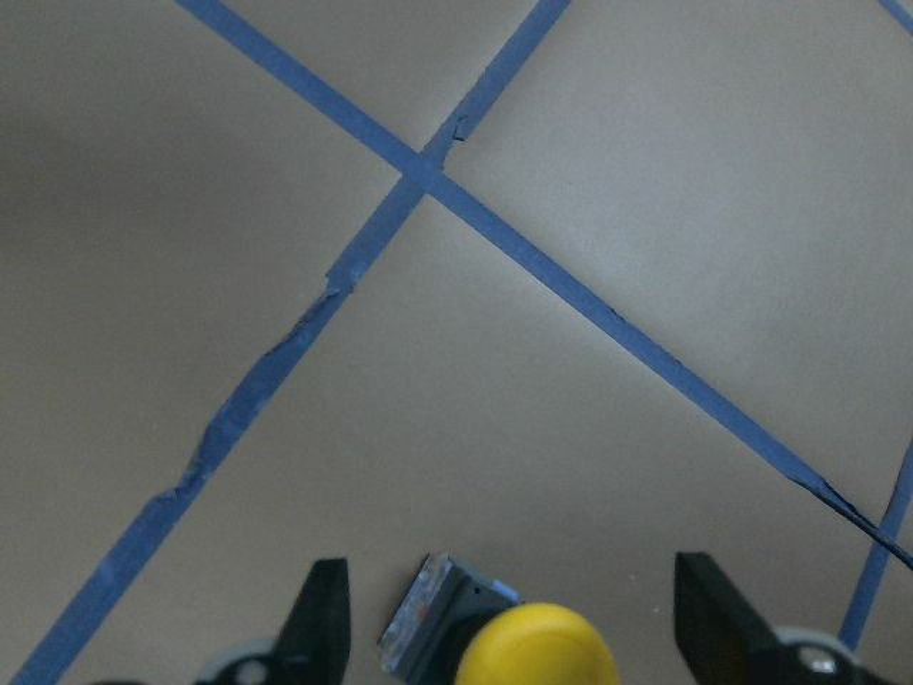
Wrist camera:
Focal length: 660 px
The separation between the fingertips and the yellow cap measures 16 mm.
